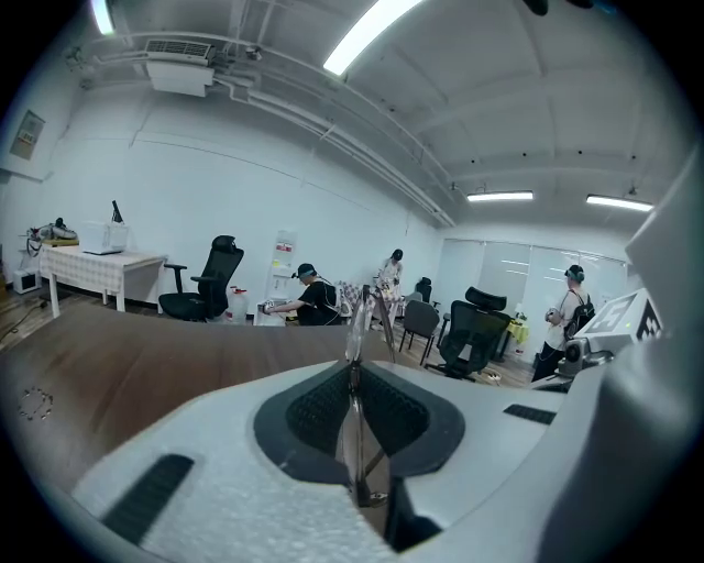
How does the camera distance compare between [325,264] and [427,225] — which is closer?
[325,264]

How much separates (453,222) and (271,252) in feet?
13.31

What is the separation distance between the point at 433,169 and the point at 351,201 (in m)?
2.15

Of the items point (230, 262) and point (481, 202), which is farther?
point (481, 202)

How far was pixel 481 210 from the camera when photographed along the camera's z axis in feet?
10.86

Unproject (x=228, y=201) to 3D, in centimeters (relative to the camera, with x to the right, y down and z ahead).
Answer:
(-155.4, -97.5, 170.3)

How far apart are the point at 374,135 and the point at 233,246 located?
2.95m

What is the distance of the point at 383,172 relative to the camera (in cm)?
241.8

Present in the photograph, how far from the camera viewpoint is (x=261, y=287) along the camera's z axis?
83.66 inches

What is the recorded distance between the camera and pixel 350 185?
2620 millimetres

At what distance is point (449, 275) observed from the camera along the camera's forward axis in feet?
12.66

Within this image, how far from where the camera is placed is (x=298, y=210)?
7.325ft

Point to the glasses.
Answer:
[358, 321]

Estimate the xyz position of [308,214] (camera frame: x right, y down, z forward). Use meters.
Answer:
(-0.636, -0.948, 2.326)

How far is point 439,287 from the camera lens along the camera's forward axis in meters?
4.02

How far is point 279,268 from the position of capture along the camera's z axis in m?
2.01

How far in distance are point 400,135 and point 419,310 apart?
308.0cm
